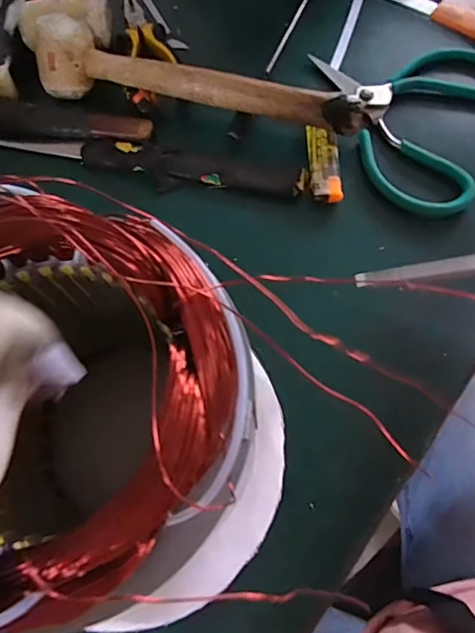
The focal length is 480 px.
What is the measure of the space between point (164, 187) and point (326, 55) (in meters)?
0.190

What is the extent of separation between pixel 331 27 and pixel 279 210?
198 mm

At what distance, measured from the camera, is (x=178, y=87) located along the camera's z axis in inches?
14.88

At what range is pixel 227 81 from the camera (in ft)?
1.200

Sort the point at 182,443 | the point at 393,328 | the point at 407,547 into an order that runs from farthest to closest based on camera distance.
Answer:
the point at 407,547 → the point at 393,328 → the point at 182,443

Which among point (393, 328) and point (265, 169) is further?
point (265, 169)

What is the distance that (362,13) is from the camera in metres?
0.434

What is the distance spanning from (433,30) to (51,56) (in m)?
0.328

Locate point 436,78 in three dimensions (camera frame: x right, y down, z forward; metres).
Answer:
(0.164, -0.196, 0.392)

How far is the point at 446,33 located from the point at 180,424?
440 millimetres

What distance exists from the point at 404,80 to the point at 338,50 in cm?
6.9

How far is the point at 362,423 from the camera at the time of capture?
1.014 feet

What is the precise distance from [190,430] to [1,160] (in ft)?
1.170

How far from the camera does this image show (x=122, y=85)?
0.392m

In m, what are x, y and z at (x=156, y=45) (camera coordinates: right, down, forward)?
(-0.071, -0.236, 0.413)

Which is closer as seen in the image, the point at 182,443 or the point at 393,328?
the point at 182,443

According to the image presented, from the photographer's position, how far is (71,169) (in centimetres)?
39.1

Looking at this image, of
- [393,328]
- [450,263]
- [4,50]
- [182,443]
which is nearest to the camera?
[182,443]

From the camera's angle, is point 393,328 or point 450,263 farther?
point 393,328

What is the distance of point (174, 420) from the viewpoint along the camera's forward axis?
146 mm

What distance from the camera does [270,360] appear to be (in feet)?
1.051

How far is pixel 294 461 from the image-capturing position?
0.306 m

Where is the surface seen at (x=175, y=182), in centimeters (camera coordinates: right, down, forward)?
(-4.9, -10.6, 37.8)
